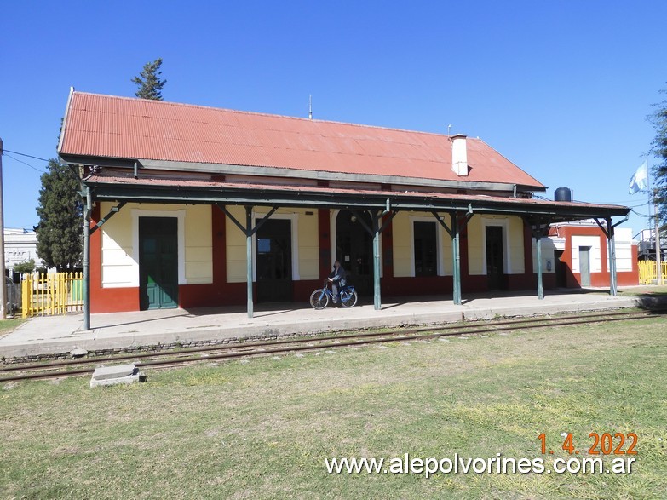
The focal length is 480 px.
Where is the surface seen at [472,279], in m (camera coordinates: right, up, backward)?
(5.70, -1.22, -19.53)

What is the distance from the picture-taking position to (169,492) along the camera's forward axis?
3.40 metres

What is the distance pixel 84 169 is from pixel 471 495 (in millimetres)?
14324

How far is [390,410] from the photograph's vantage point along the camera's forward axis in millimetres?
5117

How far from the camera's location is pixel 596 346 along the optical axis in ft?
28.9

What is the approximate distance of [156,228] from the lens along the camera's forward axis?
48.4 feet

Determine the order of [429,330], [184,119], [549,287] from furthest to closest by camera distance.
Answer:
1. [549,287]
2. [184,119]
3. [429,330]

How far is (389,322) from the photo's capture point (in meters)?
12.3

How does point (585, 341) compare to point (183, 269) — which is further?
point (183, 269)

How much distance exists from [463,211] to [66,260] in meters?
30.0

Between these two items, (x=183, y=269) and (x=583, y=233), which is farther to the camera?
(x=583, y=233)

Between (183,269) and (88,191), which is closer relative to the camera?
(88,191)

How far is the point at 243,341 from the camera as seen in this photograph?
34.4 feet

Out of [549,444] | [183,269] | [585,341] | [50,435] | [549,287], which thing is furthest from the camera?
[549,287]

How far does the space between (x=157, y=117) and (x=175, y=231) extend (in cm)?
516

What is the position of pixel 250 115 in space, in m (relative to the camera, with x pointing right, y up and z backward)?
(-3.47, 5.59, -19.78)

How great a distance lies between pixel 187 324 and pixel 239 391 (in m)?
5.30

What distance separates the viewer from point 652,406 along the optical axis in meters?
4.90

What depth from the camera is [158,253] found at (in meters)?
14.7

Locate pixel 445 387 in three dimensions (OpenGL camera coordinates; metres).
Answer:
(1.42, -1.74, -6.00)

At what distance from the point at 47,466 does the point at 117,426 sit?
3.46ft

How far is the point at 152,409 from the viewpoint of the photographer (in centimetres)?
559

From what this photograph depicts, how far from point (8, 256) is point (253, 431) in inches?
1892
